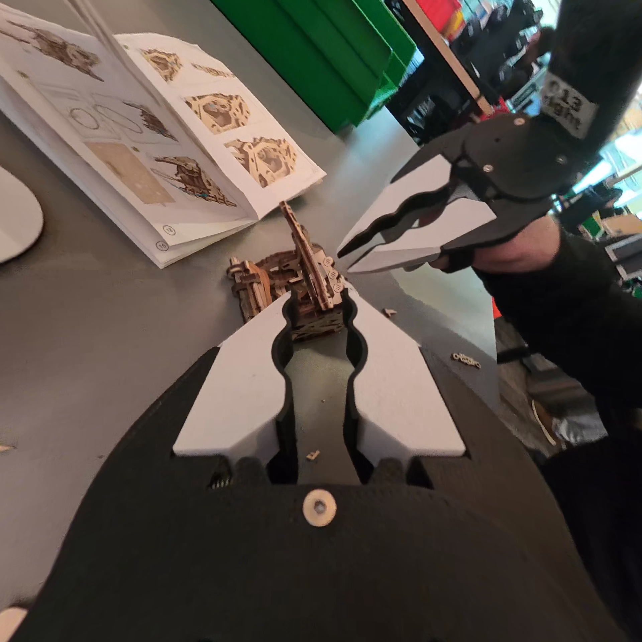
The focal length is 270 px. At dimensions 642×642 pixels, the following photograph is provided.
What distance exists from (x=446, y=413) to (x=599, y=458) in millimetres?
332

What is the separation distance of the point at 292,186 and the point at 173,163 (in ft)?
0.298

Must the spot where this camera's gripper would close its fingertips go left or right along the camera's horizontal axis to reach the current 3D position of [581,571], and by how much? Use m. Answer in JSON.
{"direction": "right", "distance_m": 0.043}

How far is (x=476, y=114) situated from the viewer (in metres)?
1.362

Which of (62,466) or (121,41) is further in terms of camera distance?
(121,41)

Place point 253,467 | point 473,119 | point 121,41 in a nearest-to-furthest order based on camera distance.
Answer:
point 253,467, point 121,41, point 473,119

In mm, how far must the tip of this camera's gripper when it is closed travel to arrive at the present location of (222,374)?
82

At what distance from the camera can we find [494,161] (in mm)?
181

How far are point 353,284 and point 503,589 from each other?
225 mm

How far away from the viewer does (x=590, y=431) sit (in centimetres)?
209.7

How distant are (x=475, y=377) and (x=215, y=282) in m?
0.301

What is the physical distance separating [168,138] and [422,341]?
27.4cm

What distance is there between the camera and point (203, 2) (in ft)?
0.981

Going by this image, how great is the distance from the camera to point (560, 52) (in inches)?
5.41

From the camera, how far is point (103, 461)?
0.356ft

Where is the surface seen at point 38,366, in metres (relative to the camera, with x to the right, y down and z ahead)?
(-0.114, 0.018, 0.109)

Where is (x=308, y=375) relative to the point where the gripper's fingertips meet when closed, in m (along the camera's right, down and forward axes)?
(-0.009, 0.052, 0.030)

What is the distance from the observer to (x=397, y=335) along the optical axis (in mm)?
100

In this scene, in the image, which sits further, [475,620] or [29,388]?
[29,388]

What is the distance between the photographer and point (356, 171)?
0.352 metres

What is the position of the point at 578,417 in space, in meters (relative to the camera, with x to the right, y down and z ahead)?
(2.008, 0.752, 2.100)

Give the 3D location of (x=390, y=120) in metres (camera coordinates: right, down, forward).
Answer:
(0.137, -0.397, 0.534)

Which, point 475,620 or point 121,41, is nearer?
point 475,620

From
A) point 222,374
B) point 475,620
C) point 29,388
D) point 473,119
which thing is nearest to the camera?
point 475,620

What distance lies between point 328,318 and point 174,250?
9.8cm

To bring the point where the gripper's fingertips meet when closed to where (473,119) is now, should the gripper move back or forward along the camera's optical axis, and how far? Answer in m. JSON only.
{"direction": "forward", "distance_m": 1.224}

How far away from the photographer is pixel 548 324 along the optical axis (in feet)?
0.956
